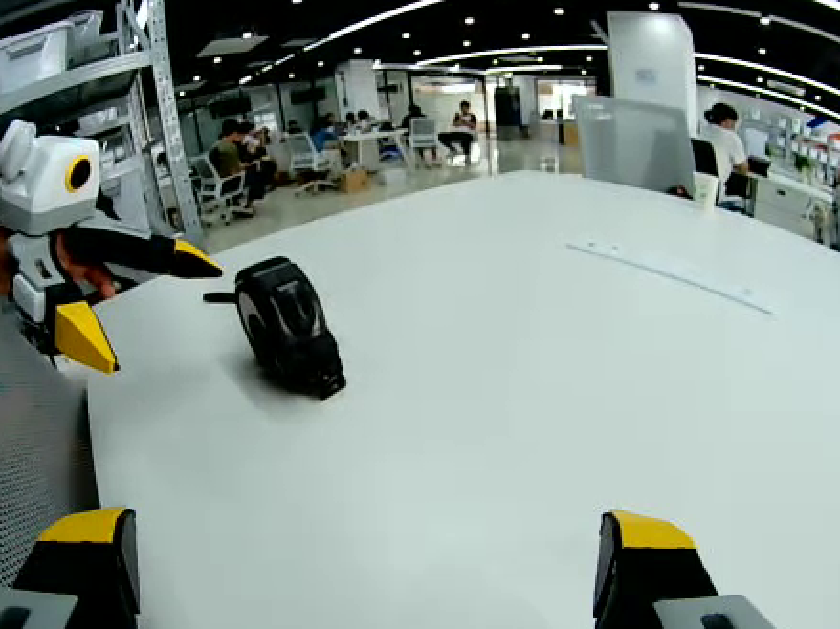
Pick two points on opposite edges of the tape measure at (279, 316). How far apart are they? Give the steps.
Physical size: about 11.1 cm
Edge pixels: (242, 269), (337, 389)
Size in the image = sqrt((337 - 242)^2 + (389 - 269)^2) = 153 px
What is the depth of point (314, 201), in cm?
434.8
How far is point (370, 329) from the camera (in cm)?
35.5
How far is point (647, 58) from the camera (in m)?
3.214
